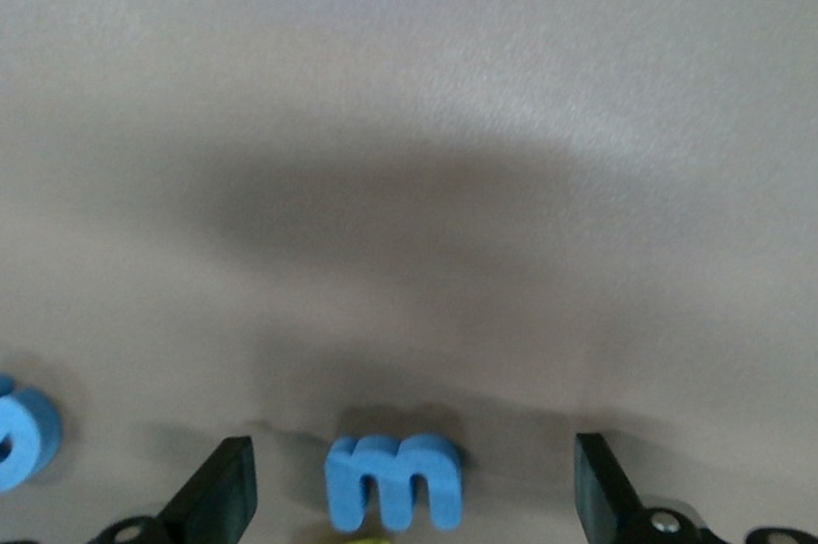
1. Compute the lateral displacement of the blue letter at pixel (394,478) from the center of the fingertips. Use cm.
Left by 0.5 cm.
